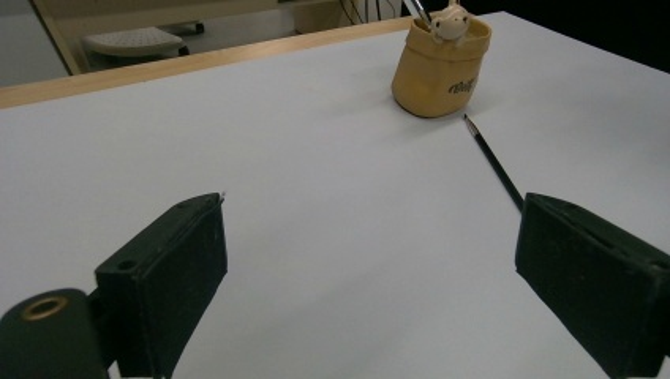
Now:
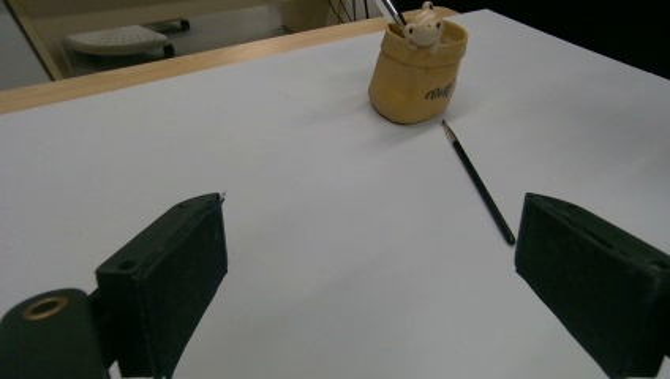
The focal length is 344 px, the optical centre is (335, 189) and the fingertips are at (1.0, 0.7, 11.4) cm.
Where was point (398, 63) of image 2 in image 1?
[423, 57]
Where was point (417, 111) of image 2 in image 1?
[441, 104]
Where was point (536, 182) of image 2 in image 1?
[559, 175]
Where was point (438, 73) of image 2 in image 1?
[462, 67]
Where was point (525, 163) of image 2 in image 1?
[547, 157]
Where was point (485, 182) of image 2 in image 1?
[508, 174]
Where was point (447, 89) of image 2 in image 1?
[470, 83]
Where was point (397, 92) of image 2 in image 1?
[421, 85]
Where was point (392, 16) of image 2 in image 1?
[418, 12]
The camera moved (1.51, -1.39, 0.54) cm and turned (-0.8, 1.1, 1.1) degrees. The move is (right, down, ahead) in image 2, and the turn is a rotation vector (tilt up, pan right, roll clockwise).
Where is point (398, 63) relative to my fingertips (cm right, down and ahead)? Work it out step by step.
Same point in image 1: (423, 57)
Lens distortion: small
With the camera's turn undone = (423, 57) rotated by (0.8, -1.1, -1.1) degrees = (414, 50)
Parallax in x = 414 - 398 = 16 px
Pixels from centre = 414 - 335 = 79 px
Depth = (focal length * move right - pixels from centre * move ahead) / parallax = (344 * 1.51 - 79 * 0.54) / 16 = (519.44 - 42.66) / 16 = 476.78 / 16 = 29.8 cm
Right of the camera = (x - centre x) * depth / focal length = (398 - 335) * 29.8 / 344 = 5.5 cm
Down from the camera = (y - centre y) * depth / focal length = (63 - 189) * 29.8 / 344 = -10.9 cm
From the fingertips = (right, down, depth) - fingertips = (5.5, -10.9, 29.8) - (1.0, 0.7, 11.4) = (4.5, -11.6, 18.4) cm
Would the fingertips close on that exact spot? no
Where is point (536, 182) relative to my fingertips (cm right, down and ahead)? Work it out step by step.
Same point in image 1: (559, 175)
Lens distortion: small
With the camera's turn undone = (559, 175) rotated by (0.8, -1.1, -1.1) degrees = (550, 166)
Parallax in y = 166 - 182 = -16 px
Pixels from centre = 166 - 189 = -23 px
Depth = (focal length * move down - pixels from centre * move ahead) / parallax = (344 * (-1.39) - (-23) * 0.54) / (-16) = (-478.16 - (-12.42)) / (-16) = -465.74 / (-16) = 29.1 cm
Right of the camera: about 17.2 cm
Down from the camera: about -0.6 cm
From the fingertips = (right, down, depth) - fingertips = (17.2, -0.6, 29.1) - (1.0, 0.7, 11.4) = (16.2, -1.3, 17.7) cm
Would the fingertips close on that exact spot? no
